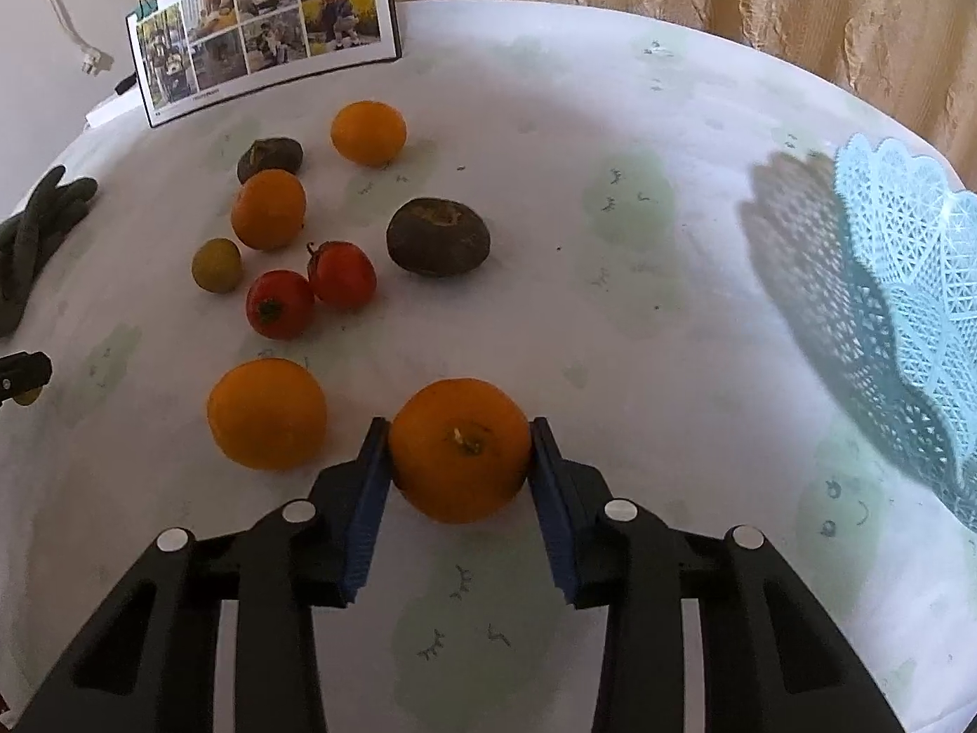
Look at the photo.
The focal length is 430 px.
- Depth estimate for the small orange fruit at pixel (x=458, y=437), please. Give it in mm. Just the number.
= 100
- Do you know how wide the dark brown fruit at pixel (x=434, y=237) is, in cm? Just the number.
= 4.0
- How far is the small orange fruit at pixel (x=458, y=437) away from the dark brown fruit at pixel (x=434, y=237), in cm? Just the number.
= 8.5
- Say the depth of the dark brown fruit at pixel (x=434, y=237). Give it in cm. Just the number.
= 16.0
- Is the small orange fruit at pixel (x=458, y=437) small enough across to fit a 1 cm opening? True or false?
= False.
